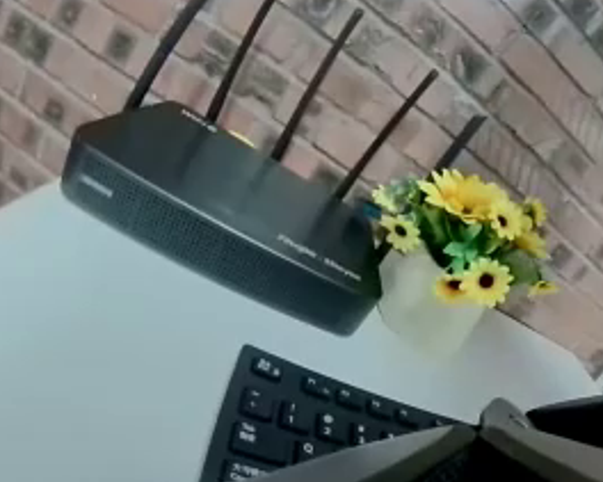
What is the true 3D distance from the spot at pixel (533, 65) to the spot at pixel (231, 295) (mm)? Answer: around 453 mm
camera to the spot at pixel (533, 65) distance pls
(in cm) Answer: around 36 cm
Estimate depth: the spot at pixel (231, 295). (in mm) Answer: around 255 mm
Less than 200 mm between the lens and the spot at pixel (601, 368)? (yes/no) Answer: no
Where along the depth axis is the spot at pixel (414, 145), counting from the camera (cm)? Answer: around 44 cm
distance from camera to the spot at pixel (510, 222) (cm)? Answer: around 24 cm
